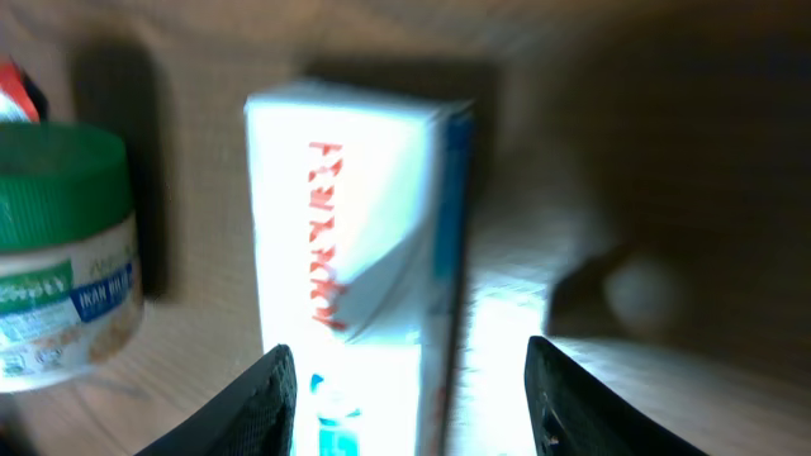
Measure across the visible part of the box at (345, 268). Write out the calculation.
Actual size: about 5.2 cm
Edge pixels: (257, 268), (459, 268)
Size in pixels = 459 - 257 = 202 px
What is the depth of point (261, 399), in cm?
7.3
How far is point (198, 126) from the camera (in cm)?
14.0
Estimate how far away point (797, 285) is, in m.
0.076
